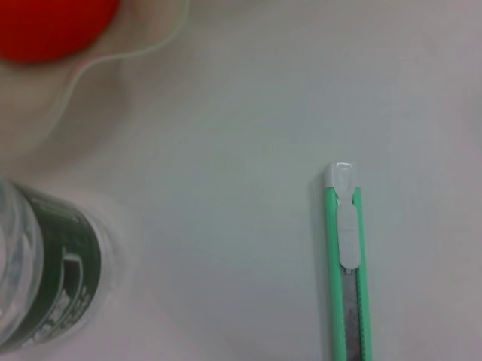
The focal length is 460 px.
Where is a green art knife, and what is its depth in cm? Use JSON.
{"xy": [347, 259], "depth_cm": 19.7}
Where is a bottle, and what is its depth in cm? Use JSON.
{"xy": [57, 252], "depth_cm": 14.5}
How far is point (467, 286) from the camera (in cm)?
20.4
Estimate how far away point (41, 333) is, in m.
0.150
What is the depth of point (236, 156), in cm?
22.0
